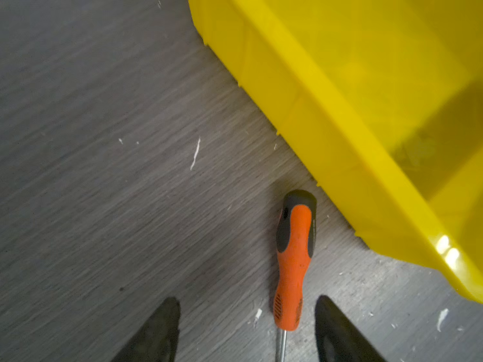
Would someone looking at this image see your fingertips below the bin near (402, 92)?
yes
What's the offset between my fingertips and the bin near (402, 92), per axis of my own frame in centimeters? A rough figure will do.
13 cm right, 7 cm up, 13 cm forward
